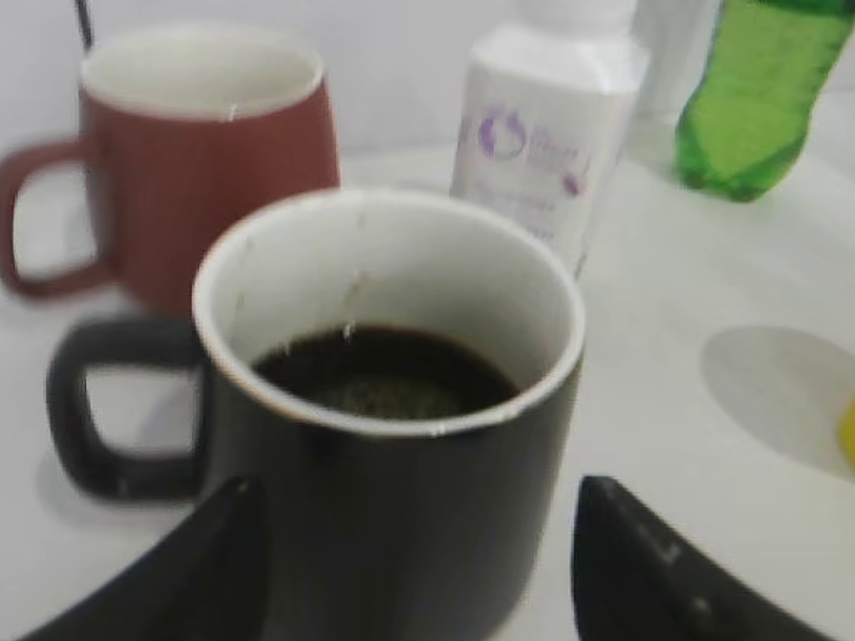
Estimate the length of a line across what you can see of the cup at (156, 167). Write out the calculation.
Real span ≈ 12.9 cm
Edges: (15, 292), (299, 43)
Span in the image = √((299 − 15)² + (292 − 43)²) = 378 px
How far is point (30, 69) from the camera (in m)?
0.298
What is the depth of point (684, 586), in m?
0.083
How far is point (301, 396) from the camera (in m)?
0.185
